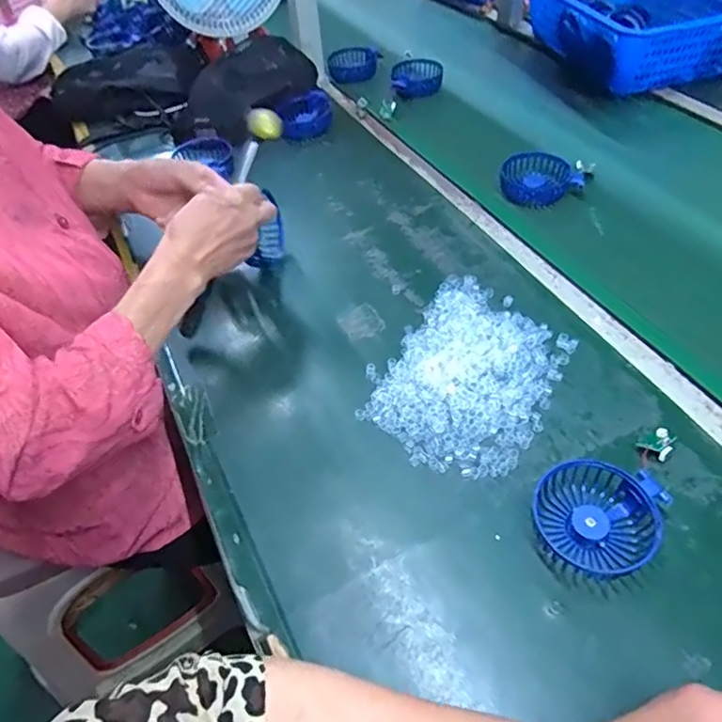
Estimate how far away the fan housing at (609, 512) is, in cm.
44.5
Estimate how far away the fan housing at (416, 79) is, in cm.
96.2
